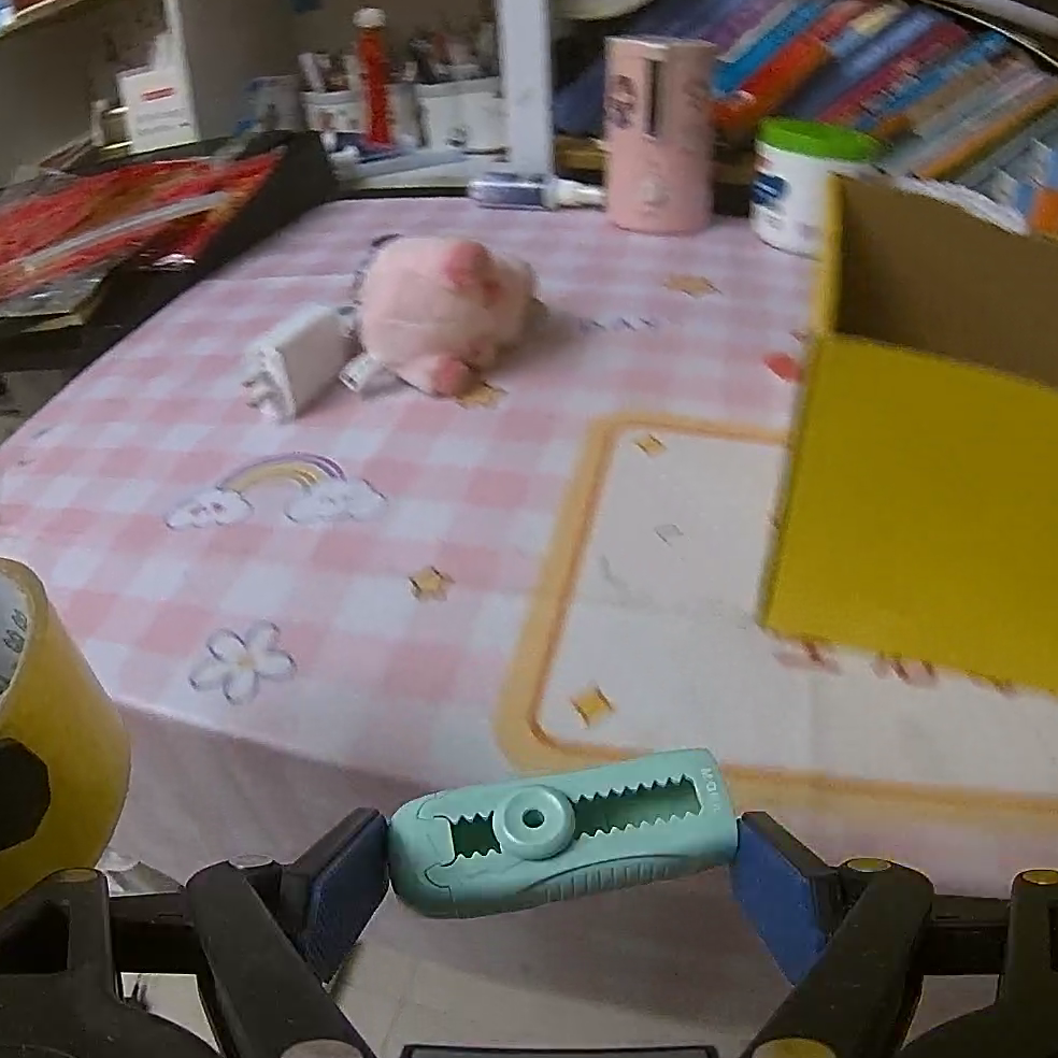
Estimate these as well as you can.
farther of the mint-green plastic correction-tape dispenser and the pale pink plush toy	pale pink plush toy
length of the mint-green plastic correction-tape dispenser (centimetres)	5.9
the mint-green plastic correction-tape dispenser physical width (centimetres)	2.1
